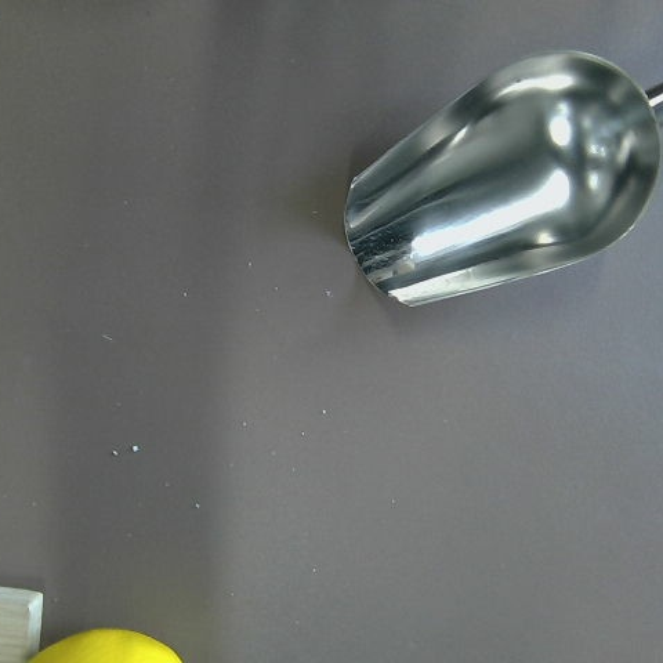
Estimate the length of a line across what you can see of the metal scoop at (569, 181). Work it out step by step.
True size ~ 9.5 cm
Edge pixels: (509, 67), (604, 246)
Size in pixels = sqrt((604 - 509)**2 + (246 - 67)**2) = 203 px
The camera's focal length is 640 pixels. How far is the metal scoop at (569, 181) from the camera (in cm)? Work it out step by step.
Distance = focal length * true size / size in pixels = 640 * 9.5 / 203 = 30.0 cm
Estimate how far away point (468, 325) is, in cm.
33.9
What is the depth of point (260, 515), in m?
0.345
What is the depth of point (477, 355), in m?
0.341
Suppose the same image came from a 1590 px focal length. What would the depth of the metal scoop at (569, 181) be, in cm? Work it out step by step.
Distance = focal length * true size / size in pixels = 1590 * 9.5 / 203 = 74.4 cm
